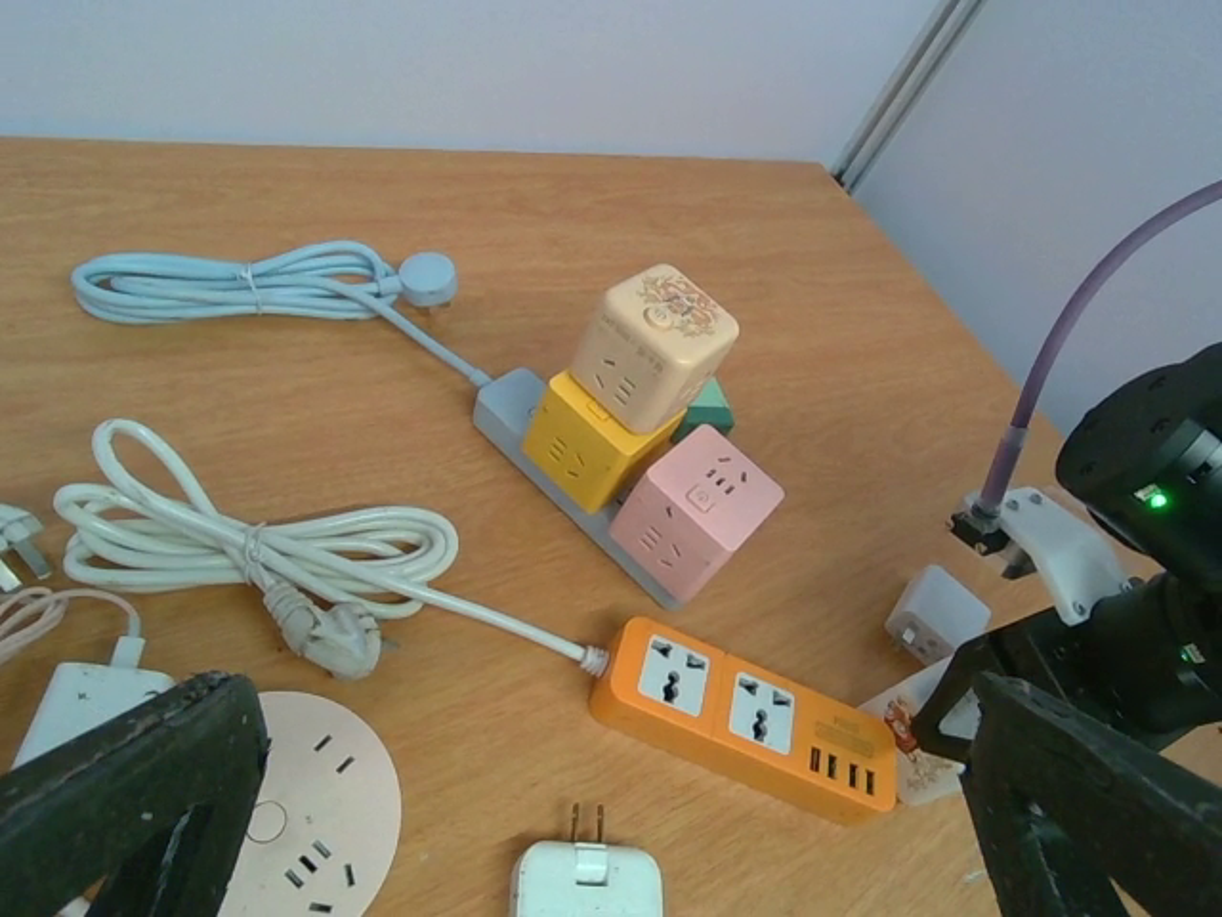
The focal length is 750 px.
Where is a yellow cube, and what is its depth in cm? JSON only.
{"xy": [579, 444], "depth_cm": 39.2}
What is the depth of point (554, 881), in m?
0.313
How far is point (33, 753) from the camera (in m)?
0.271
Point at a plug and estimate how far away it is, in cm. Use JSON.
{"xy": [659, 335], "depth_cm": 34.5}
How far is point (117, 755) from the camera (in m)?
0.072
